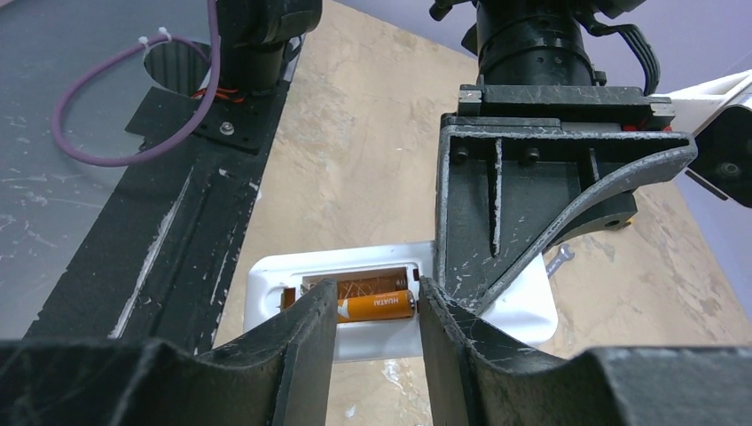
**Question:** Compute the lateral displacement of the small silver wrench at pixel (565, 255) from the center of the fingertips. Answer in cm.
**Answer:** 22.9 to the right

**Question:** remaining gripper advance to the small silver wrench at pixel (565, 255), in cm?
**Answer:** 21.1

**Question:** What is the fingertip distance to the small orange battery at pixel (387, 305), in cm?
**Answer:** 1.2

